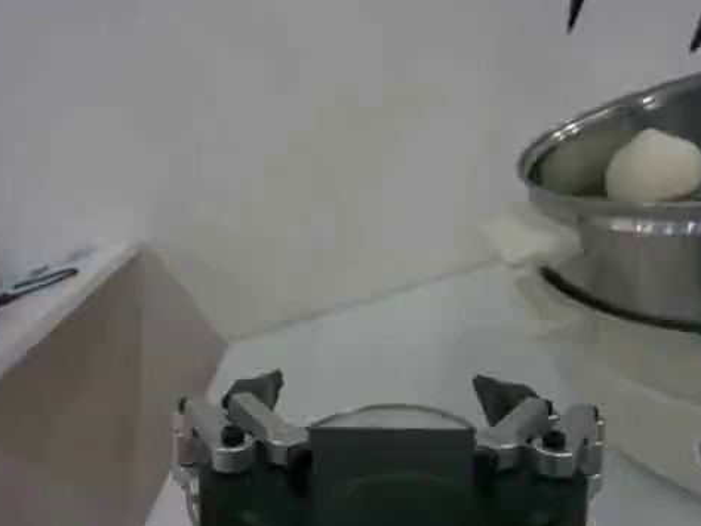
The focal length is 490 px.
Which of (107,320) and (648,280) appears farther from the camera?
(107,320)

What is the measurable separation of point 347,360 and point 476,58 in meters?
0.42

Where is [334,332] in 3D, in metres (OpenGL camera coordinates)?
(-0.023, -0.100, -0.702)

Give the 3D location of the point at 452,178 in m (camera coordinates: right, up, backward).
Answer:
(0.143, 0.118, -0.680)

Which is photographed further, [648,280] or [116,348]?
[116,348]

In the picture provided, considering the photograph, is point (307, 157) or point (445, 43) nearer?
point (445, 43)

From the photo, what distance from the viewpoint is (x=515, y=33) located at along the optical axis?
23.88 inches

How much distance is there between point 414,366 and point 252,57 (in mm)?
446

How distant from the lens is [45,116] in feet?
2.28

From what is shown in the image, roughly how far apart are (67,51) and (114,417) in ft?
2.01

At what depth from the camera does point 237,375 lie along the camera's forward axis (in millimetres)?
691

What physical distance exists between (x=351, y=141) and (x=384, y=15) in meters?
0.16

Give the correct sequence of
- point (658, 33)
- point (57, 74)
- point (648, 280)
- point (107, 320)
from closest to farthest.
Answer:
point (648, 280) → point (658, 33) → point (57, 74) → point (107, 320)

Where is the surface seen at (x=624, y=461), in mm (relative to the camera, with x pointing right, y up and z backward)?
(209, -152, -369)

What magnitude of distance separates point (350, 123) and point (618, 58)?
35.0cm

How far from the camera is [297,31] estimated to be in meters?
0.62

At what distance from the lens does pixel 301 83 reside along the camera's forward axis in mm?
647

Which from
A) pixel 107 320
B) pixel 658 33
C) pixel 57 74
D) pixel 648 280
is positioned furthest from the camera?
pixel 107 320

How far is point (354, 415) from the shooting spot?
52.4cm

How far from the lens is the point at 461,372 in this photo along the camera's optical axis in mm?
526

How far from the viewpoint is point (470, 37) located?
612 mm

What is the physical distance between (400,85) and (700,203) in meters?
0.48

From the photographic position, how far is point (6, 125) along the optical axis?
70.3cm
